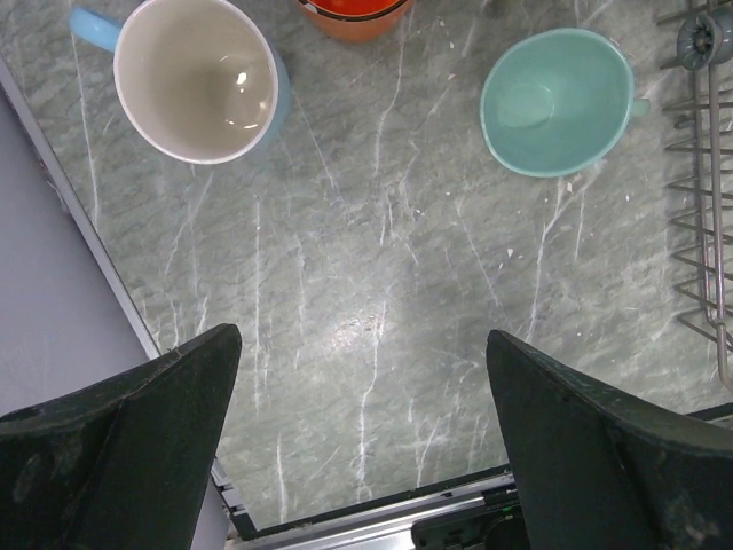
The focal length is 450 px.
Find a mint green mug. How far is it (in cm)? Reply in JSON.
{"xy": [558, 103], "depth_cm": 32.3}
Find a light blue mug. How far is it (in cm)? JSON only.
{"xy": [202, 83], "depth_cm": 31.9}
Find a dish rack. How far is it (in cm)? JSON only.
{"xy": [703, 46], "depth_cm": 24.7}
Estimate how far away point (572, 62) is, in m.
0.29
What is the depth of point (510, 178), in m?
0.35
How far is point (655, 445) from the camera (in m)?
0.06
